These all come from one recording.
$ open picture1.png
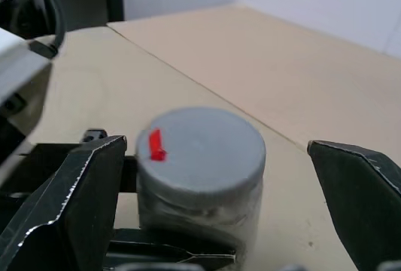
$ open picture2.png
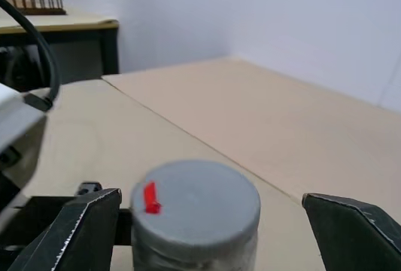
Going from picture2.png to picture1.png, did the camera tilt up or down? Down
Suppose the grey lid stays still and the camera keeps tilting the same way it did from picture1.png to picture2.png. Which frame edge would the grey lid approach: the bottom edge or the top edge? The bottom edge
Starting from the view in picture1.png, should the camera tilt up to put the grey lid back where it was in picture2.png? Yes
